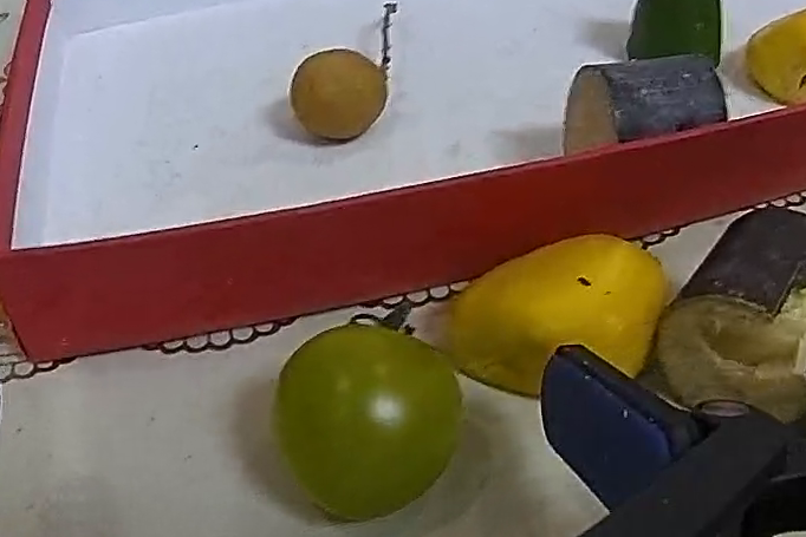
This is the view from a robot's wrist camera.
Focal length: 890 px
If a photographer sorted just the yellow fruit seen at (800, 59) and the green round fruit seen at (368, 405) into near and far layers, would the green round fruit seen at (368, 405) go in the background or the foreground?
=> the foreground
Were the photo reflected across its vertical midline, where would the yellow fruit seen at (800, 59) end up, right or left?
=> left
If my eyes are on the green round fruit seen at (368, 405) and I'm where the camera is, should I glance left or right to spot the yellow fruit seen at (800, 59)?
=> right
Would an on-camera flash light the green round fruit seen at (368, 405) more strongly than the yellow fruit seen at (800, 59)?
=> yes
